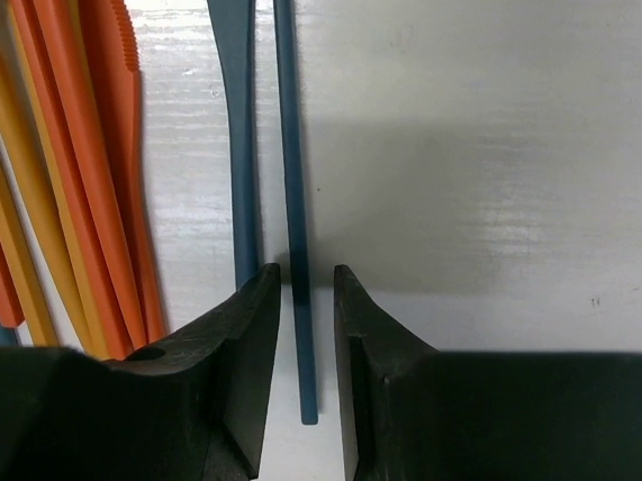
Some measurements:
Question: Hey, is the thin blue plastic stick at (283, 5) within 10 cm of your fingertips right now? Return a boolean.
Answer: true

